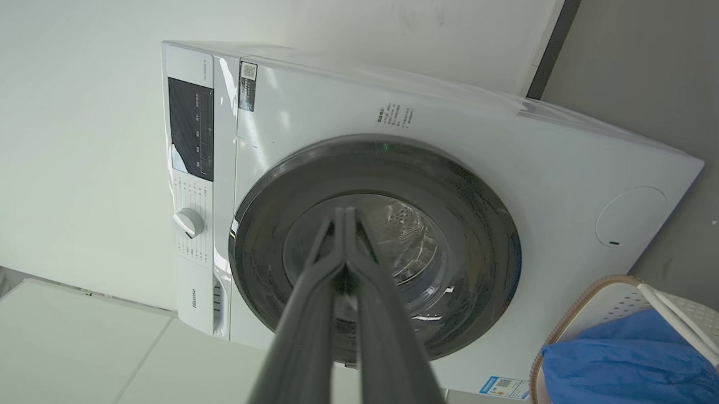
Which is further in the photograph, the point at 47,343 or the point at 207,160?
the point at 47,343

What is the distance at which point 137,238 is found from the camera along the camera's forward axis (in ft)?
4.109

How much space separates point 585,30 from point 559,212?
0.647m

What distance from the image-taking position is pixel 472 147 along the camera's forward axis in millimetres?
457

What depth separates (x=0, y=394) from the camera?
3.021ft

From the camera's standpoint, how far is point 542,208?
500 mm

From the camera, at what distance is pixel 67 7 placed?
33.79 inches

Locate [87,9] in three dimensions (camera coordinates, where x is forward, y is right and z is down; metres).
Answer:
(0.862, -0.830, -0.590)

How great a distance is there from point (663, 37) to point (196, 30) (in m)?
1.147

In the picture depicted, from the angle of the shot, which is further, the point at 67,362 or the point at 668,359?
the point at 67,362

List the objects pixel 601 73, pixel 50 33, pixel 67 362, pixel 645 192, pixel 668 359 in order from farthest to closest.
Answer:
pixel 67 362 > pixel 50 33 > pixel 601 73 > pixel 645 192 > pixel 668 359

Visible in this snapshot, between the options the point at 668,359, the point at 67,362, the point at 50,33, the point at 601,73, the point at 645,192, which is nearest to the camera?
the point at 668,359

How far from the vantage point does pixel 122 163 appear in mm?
1095

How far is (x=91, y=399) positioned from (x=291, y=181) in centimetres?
123.6

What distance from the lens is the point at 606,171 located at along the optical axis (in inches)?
18.59

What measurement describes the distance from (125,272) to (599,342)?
1675 millimetres

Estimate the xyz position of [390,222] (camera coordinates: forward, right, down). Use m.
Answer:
(0.566, 0.054, 0.037)

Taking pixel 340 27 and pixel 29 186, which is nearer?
pixel 340 27

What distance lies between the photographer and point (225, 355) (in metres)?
1.268

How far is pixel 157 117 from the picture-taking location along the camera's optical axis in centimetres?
99.4

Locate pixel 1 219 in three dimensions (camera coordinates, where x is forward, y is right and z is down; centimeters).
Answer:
(123.5, -160.3, 8.2)

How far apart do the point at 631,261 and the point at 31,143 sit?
5.972 ft

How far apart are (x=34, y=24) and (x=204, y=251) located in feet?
3.429
